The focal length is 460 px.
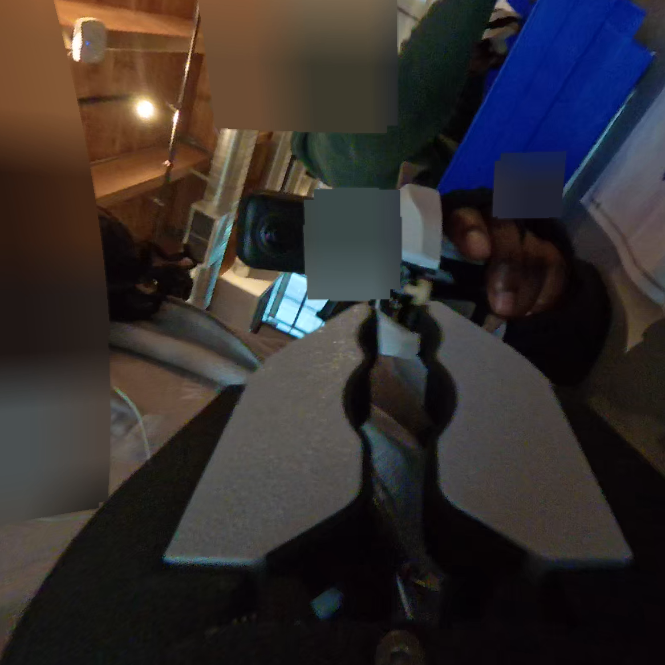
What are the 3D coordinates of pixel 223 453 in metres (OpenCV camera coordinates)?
(-0.017, 0.021, 0.082)

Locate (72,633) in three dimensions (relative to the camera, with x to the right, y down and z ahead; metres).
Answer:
(-0.030, 0.036, 0.060)

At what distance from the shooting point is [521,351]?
0.847ft

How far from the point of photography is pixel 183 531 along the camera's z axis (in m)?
0.070

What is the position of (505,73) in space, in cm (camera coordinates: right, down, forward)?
(14.4, -20.9, 36.2)

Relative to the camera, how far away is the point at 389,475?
0.295 m

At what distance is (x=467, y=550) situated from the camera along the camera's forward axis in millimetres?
66

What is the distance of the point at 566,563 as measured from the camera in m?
0.057

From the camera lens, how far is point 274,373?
3.94 inches

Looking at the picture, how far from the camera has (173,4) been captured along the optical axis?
14.061ft

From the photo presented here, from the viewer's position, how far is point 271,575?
0.064m

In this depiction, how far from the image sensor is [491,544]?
0.203 ft
